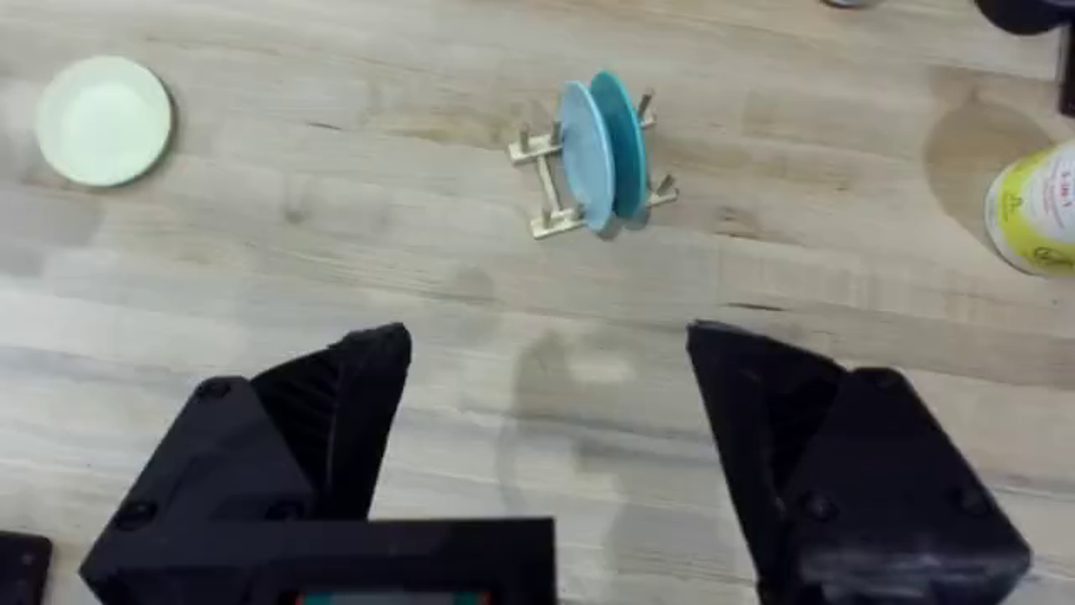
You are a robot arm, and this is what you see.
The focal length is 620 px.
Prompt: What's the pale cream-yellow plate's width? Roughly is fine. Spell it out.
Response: thirteen centimetres

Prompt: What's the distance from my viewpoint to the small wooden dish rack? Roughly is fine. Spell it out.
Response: fifty-two centimetres

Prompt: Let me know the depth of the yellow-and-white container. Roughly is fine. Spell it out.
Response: forty-eight centimetres

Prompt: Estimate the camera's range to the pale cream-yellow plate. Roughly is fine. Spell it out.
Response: fifty-four centimetres

